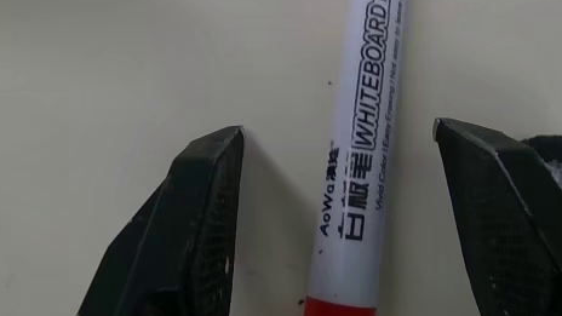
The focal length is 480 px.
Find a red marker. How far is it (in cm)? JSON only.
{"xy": [359, 126], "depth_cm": 10.2}
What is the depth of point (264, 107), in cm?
11.6
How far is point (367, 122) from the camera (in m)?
0.103
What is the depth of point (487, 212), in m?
0.079
